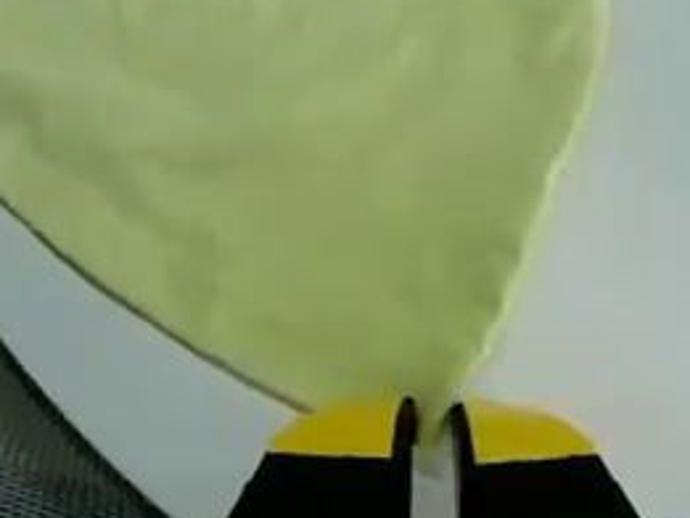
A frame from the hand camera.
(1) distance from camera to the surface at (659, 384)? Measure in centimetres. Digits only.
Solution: 12
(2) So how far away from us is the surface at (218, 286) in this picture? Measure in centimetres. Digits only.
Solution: 15
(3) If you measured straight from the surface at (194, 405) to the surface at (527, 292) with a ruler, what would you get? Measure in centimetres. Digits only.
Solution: 9
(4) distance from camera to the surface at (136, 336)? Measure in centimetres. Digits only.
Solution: 15
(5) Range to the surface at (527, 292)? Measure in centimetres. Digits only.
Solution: 13
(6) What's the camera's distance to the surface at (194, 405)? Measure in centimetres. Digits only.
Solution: 14
